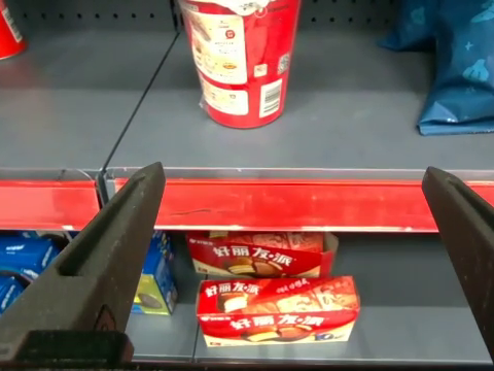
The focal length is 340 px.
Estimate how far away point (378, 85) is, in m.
0.356
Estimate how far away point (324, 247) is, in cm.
59.2
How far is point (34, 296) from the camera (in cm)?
6.9
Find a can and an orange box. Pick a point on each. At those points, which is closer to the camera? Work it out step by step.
Can: at (240, 30), depth: about 22.6 cm
Orange box: at (284, 310), depth: about 51.2 cm
Compare the depths: 22.6 < 51.2
Closer to the camera: can
